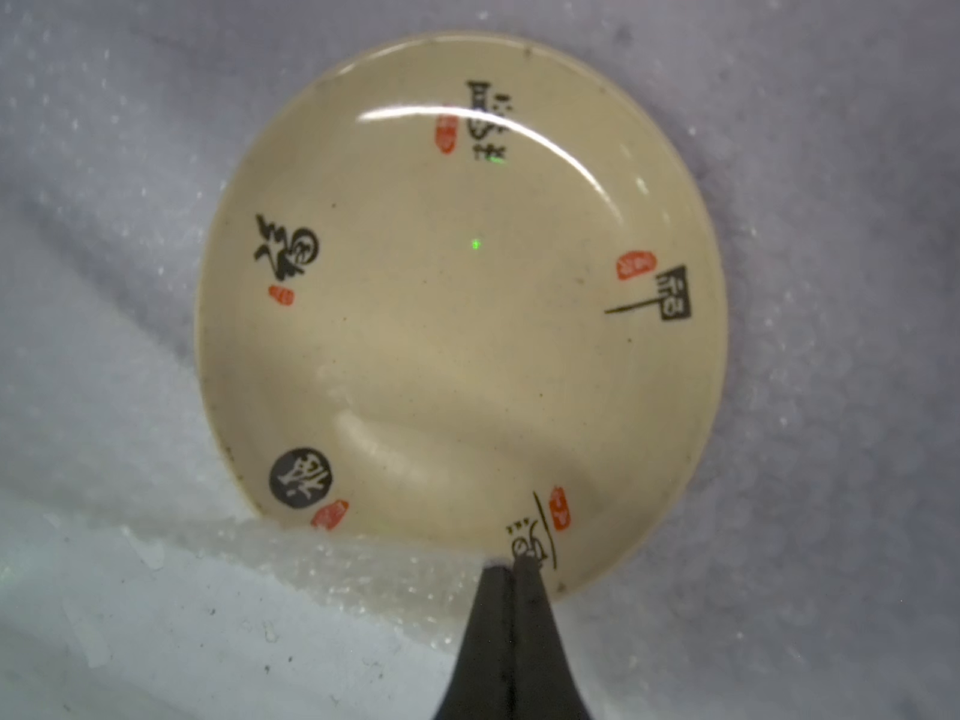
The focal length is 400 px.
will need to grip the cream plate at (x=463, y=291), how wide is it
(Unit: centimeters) 15.5cm
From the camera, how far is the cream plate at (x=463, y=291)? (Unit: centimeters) 12.2cm
